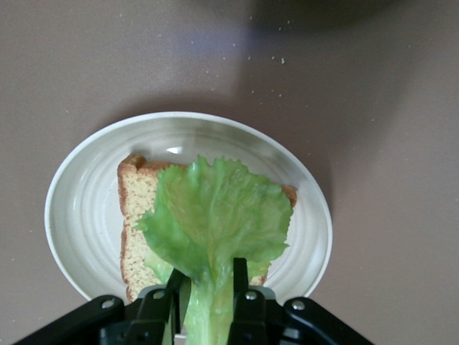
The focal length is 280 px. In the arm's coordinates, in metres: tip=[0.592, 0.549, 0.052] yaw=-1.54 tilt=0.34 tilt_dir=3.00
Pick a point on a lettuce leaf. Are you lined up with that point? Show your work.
Lettuce leaf: at (220, 212)
Going straight down, the gripper lands at: (213, 275)
Gap right in the image ~ 0.005 m
Gap up in the image ~ 0.044 m
Image right, in the arm's axes = (cos(yaw), sin(yaw)) = (cos(-1.54), sin(-1.54)) = (0.031, -1.000)
Image up, in the arm's axes = (-sin(yaw), cos(yaw)) = (1.000, 0.031)
Move = gap right * image right + gap up * image up = 0.005 * (0.031, -1.000) + 0.044 * (1.000, 0.031) = (0.044, -0.004) m
Target = tip + move = (0.592, 0.549) + (0.044, -0.004) = (0.636, 0.545) m
Length of the move = sqrt(0.044**2 + (-0.004)**2) = 0.044 m
Lined up (within 0.02 m)? 0.044 >= 0.02, so no
